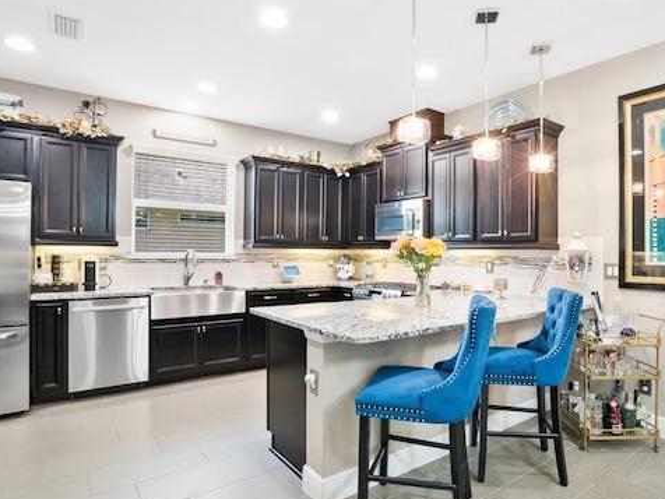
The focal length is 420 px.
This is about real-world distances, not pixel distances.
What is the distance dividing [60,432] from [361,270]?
13.2 ft

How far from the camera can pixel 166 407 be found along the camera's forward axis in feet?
12.8

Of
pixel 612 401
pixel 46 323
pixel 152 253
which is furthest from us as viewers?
pixel 152 253

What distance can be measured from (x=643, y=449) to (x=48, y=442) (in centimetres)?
424

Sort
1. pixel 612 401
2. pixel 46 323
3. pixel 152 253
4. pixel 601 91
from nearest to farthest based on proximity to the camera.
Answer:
1. pixel 612 401
2. pixel 601 91
3. pixel 46 323
4. pixel 152 253

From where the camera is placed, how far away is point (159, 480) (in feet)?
8.63

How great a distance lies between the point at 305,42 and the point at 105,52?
168 cm

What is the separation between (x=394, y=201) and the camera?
5103mm

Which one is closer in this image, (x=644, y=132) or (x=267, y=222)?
(x=644, y=132)

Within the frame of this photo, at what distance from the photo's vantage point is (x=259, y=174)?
5.43 meters

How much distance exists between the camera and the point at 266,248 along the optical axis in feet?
18.2

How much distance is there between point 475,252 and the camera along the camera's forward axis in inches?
176

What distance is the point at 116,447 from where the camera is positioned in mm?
3095

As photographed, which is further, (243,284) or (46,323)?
(243,284)

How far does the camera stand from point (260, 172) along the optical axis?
5.43m

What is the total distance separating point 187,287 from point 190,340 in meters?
0.61

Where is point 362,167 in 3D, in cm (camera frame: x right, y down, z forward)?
(43, -113, 573)

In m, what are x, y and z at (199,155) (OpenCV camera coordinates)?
(-1.60, -1.14, 5.32)

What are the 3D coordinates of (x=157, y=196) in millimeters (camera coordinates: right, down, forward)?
(-2022, -621, 5147)

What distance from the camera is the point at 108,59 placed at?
381cm

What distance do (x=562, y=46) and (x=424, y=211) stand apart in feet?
6.77

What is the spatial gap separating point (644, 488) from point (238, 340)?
394cm

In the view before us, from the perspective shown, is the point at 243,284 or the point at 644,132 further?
the point at 243,284
